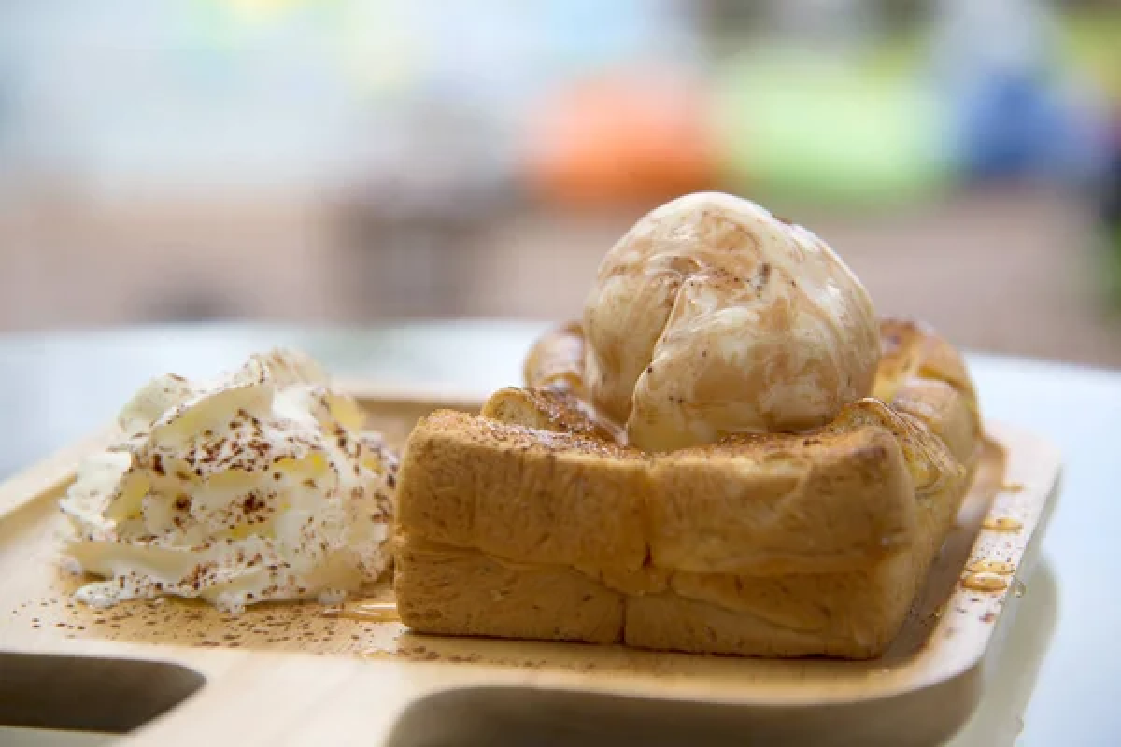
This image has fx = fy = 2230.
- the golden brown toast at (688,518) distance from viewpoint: 18.4 inches
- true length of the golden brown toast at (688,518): 4.7 inches
